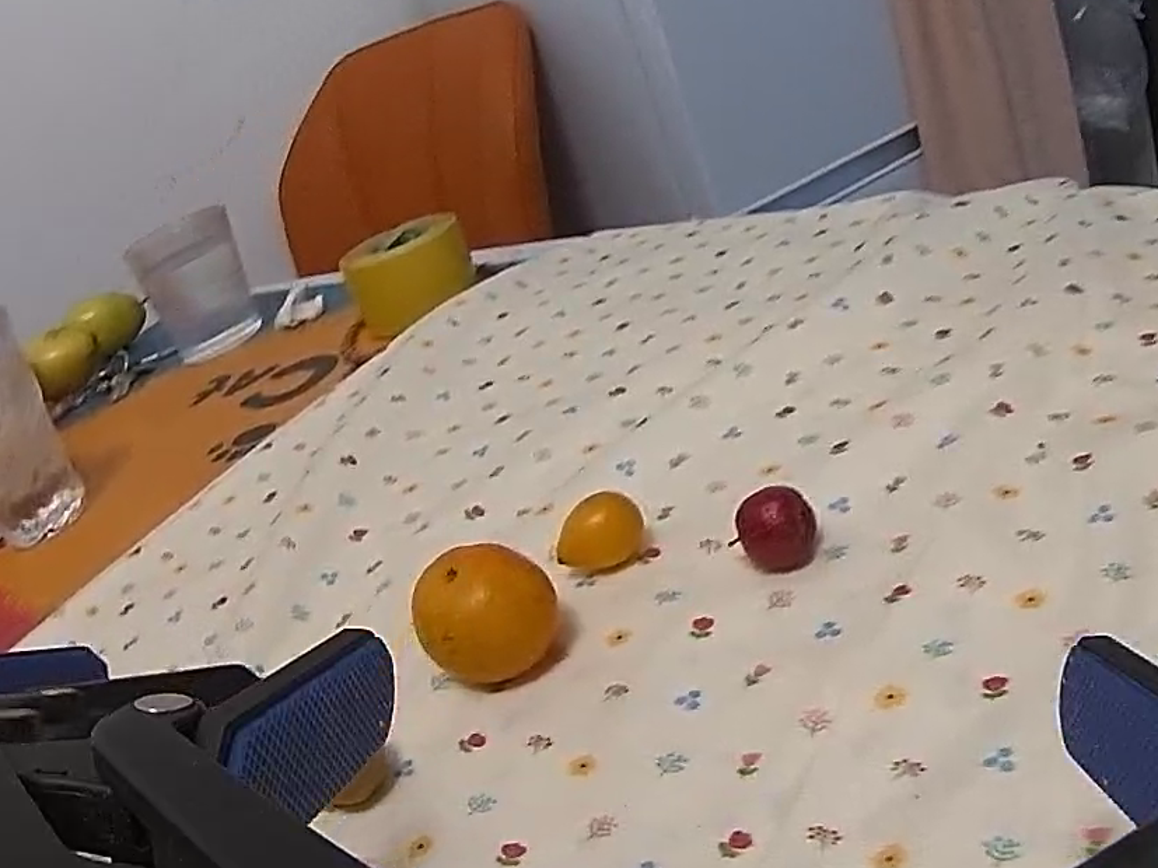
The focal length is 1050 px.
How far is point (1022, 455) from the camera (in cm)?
32.3
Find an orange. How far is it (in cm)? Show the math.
Position in the image: (485, 606)
Endpoints: (433, 560), (537, 664)
Size in pixels = √((537 − 433)² + (664 − 560)²) = 147 px
Physical size ≈ 4.3 cm
Distance from the camera = focal length × physical size ÷ size in pixels = 1050 × 4.3 ÷ 147 = 30.7 cm
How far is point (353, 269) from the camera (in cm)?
61.5
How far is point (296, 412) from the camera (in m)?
0.56
